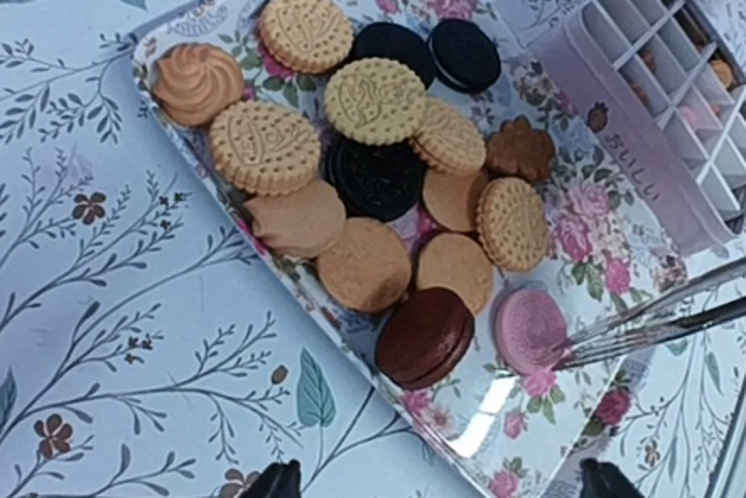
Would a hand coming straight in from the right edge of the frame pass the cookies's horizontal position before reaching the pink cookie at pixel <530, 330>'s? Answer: No.
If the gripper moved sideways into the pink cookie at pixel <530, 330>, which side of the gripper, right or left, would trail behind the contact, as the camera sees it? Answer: Left.
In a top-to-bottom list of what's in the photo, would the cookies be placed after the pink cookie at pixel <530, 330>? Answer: No.
